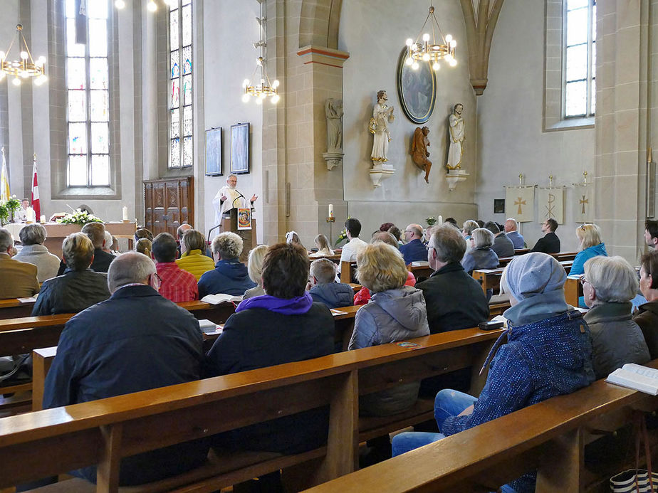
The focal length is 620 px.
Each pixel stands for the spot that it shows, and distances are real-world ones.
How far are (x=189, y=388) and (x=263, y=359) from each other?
0.51 m

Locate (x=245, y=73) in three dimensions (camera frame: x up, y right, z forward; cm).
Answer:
(363, -175, 1299)

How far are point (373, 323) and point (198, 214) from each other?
11811 mm

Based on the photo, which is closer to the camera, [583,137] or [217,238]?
[217,238]

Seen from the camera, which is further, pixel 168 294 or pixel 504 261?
pixel 504 261

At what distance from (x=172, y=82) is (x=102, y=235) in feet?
36.3

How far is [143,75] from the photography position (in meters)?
16.0

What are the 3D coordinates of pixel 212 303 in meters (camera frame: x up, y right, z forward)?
(-0.39, -0.80, 4.26)

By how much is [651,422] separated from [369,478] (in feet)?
5.16

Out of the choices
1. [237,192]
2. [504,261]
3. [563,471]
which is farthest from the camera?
[237,192]

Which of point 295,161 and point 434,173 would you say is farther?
point 434,173

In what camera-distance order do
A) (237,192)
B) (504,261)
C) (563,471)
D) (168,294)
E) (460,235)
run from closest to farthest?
(563,471)
(460,235)
(168,294)
(504,261)
(237,192)

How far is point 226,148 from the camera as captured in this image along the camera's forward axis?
13.6 meters

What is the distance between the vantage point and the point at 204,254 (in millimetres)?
6082

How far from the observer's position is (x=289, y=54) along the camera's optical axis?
12.0 metres

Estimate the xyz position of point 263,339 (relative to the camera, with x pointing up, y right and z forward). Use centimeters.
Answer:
(-40, -28, 265)

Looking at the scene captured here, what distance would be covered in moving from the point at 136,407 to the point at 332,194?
10.1 meters

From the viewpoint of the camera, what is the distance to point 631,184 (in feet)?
27.2

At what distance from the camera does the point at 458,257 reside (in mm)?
3787

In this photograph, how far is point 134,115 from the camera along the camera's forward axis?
1622cm

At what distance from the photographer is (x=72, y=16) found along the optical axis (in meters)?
16.0

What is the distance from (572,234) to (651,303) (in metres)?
11.5

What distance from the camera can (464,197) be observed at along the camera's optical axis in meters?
15.1
